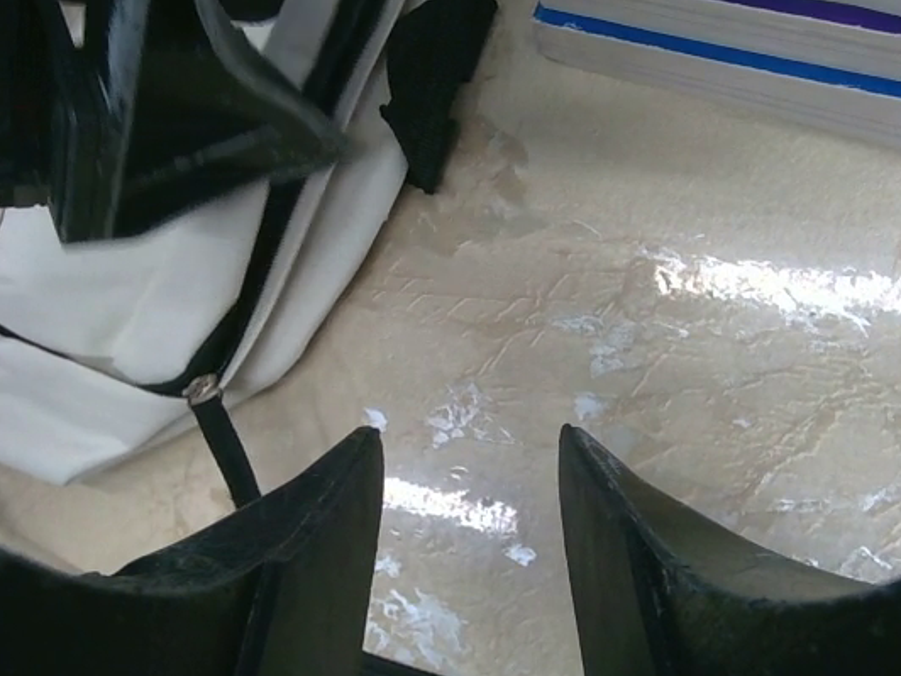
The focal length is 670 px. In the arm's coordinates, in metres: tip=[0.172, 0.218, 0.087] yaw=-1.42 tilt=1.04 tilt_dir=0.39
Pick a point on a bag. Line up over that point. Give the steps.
Bag: at (63, 356)
Spot straight below the gripper: (556, 443)
Error right in the picture ≈ -0.204 m
Error up in the picture ≈ 0.036 m
Picture right, in the arm's axes = (cos(yaw), sin(yaw)) = (cos(-1.42), sin(-1.42)) = (0.150, -0.989)
Picture up, in the arm's axes = (-sin(yaw), cos(yaw)) = (0.989, 0.150)
Move = error right * picture right + error up * picture up = -0.204 * (0.150, -0.989) + 0.036 * (0.989, 0.150) = (0.005, 0.207) m
New position = tip + move = (0.172, 0.218) + (0.005, 0.207) = (0.177, 0.425) m
Length of the move = sqrt(0.005^2 + 0.207^2) = 0.207 m
Lined up already (within 0.02 m)? 0.207 >= 0.02, so no
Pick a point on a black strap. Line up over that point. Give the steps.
Black strap: at (436, 43)
Spot straight below the gripper: (556, 443)
Error right in the picture ≈ -0.028 m
Error up in the picture ≈ 0.128 m
Picture right, in the arm's axes = (cos(yaw), sin(yaw)) = (cos(-1.42), sin(-1.42)) = (0.150, -0.989)
Picture up, in the arm's axes = (-sin(yaw), cos(yaw)) = (0.989, 0.150)
Move = error right * picture right + error up * picture up = -0.028 * (0.150, -0.989) + 0.128 * (0.989, 0.150) = (0.122, 0.047) m
New position = tip + move = (0.172, 0.218) + (0.122, 0.047) = (0.294, 0.265) m
Length of the move = sqrt(0.122^2 + 0.047^2) = 0.131 m
Lined up already (within 0.02 m)? 0.131 >= 0.02, so no
